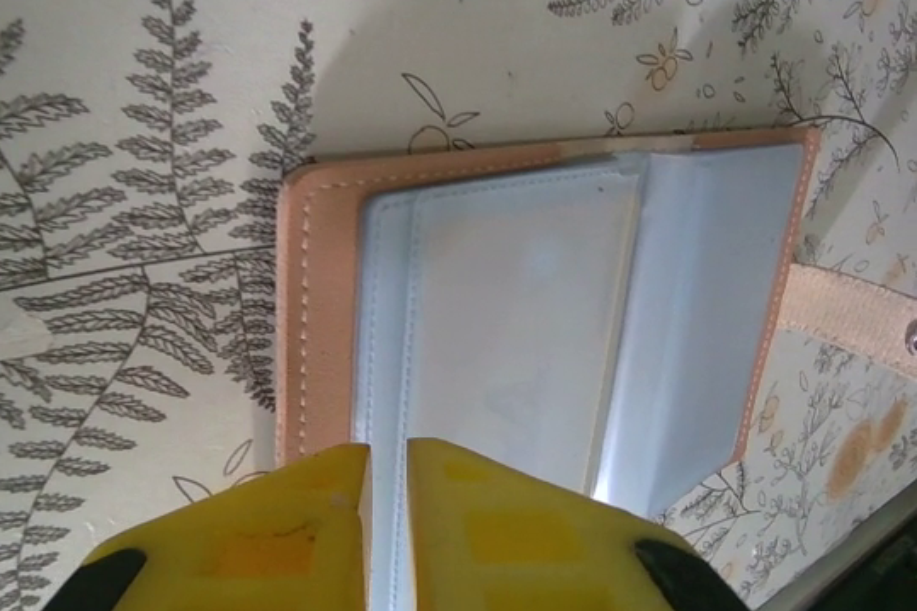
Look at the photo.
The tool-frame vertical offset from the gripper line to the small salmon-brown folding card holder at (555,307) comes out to 0.1 in up.
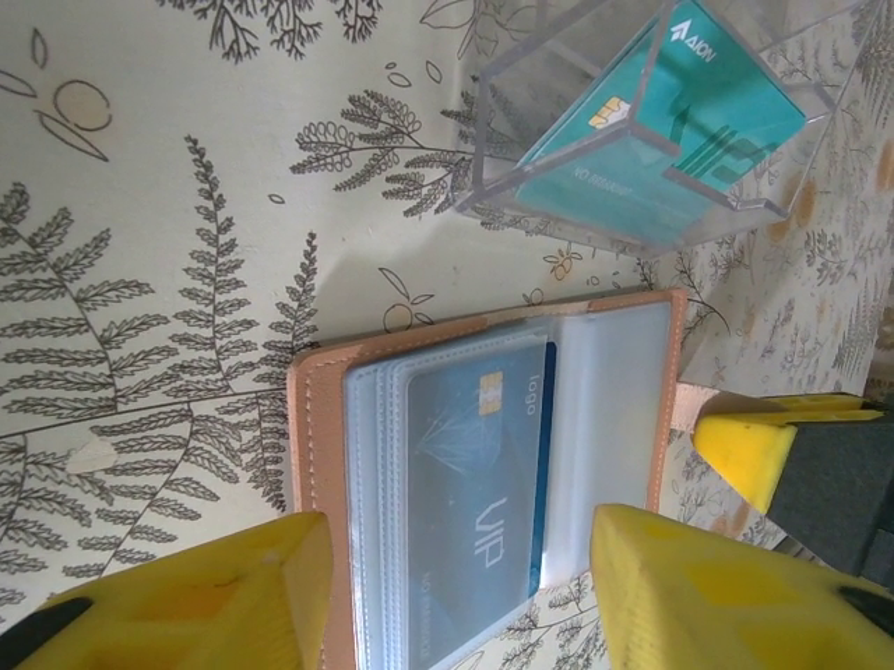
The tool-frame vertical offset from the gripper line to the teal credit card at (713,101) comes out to 2.6 in up.
